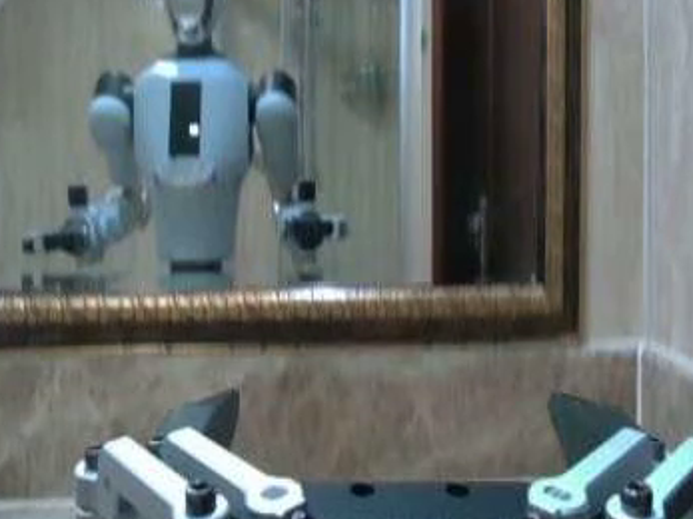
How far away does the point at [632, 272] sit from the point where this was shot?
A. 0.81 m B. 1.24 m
A

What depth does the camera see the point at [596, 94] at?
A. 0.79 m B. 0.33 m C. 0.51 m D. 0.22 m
A

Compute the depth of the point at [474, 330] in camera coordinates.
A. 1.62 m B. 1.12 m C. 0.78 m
C

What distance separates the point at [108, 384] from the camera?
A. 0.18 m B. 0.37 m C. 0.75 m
C

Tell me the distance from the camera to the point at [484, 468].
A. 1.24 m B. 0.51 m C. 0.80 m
C

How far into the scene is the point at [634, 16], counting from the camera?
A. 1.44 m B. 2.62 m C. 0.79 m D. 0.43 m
C

